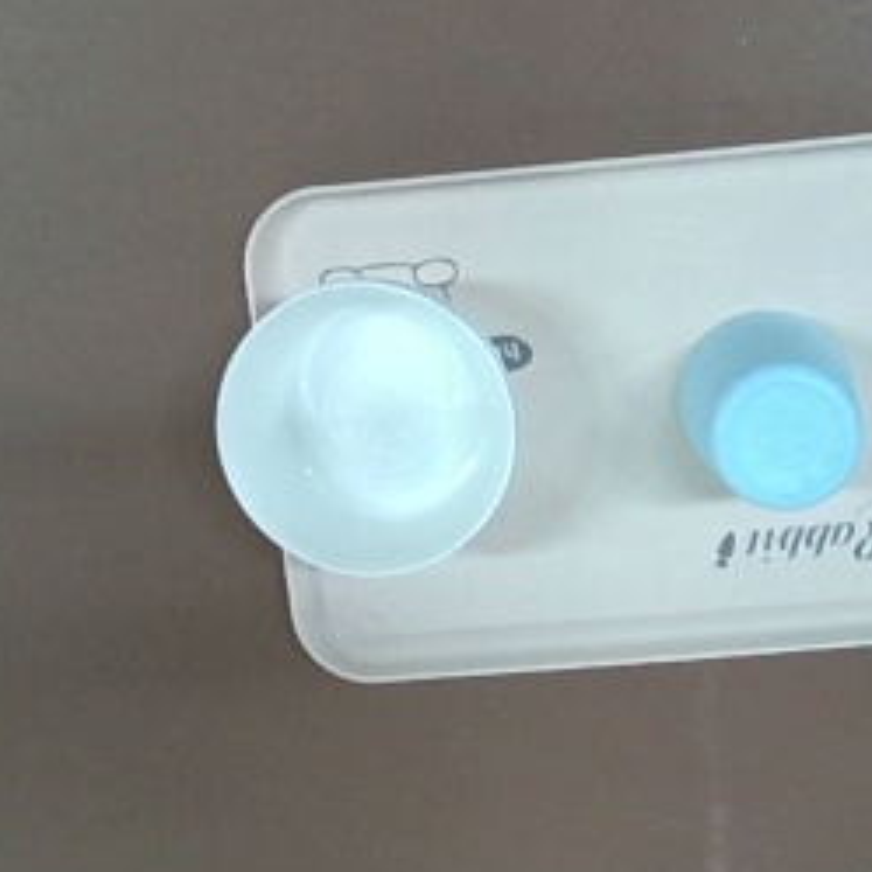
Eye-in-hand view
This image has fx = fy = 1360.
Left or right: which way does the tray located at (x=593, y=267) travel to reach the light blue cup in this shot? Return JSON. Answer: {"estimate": "right"}
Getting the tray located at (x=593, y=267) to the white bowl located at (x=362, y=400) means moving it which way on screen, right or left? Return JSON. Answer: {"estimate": "left"}
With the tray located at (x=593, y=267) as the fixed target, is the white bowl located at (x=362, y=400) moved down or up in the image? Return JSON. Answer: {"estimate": "up"}
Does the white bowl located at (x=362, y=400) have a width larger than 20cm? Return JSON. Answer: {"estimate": false}
